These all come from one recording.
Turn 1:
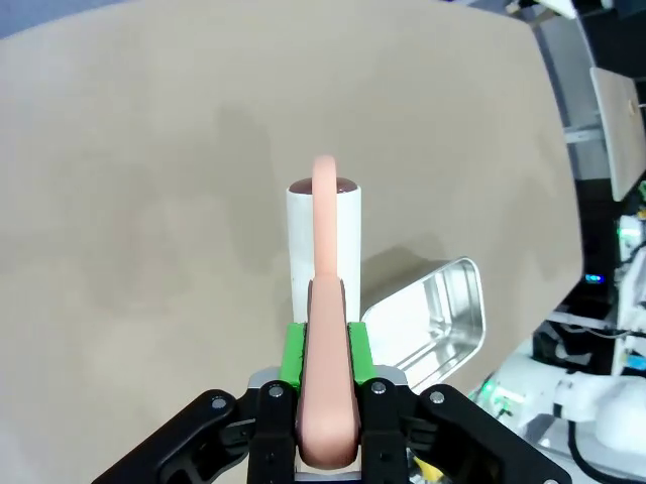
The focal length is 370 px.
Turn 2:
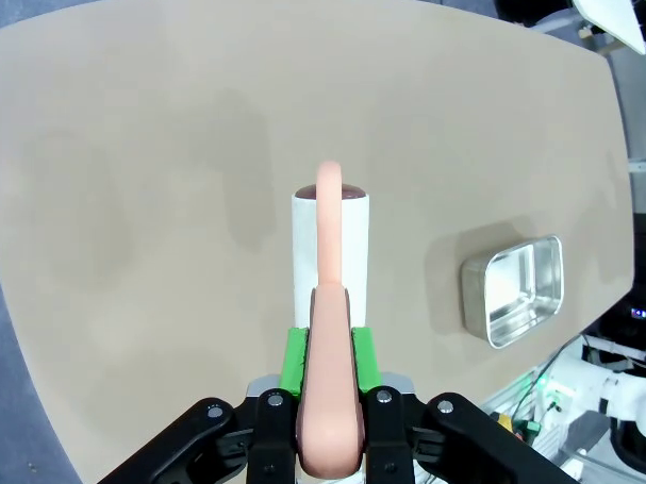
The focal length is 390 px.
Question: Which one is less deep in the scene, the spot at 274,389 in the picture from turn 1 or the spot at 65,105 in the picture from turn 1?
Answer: the spot at 274,389 in the picture from turn 1

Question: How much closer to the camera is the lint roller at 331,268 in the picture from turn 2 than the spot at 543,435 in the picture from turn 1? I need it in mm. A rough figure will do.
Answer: 795 millimetres

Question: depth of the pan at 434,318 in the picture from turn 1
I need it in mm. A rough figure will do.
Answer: approx. 453 millimetres

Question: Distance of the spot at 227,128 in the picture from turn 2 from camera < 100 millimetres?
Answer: no

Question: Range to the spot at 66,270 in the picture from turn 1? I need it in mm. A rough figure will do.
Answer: approx. 251 millimetres

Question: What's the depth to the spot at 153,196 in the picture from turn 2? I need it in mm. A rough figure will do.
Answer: approx. 335 millimetres

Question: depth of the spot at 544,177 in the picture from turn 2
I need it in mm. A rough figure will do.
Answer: approx. 569 millimetres

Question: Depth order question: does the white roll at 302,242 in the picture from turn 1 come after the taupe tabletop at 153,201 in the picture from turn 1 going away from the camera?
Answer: no

